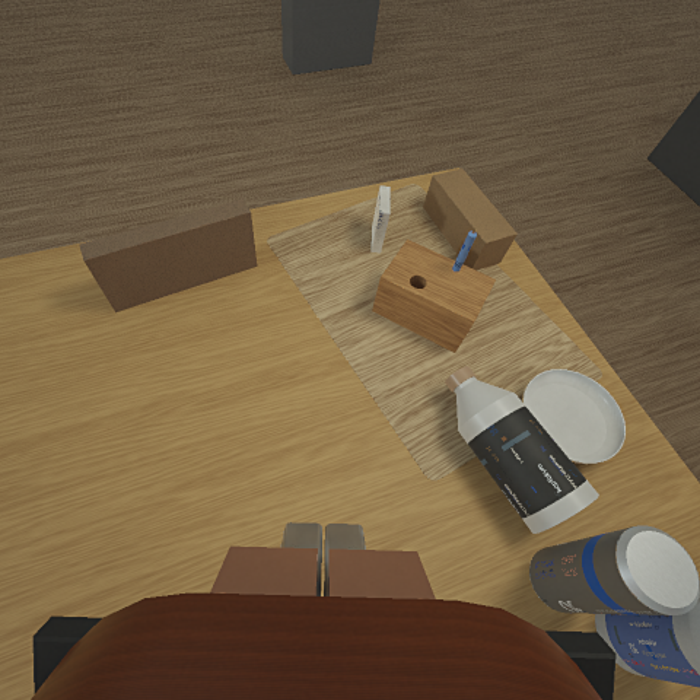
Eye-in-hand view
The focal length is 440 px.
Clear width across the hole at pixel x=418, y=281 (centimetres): 1.9
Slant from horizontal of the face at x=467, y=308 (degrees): 1
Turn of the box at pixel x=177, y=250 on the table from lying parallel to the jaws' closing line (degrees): 27
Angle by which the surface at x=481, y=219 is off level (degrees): 0
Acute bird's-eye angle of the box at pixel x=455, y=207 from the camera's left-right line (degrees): 66
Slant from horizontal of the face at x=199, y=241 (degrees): 90
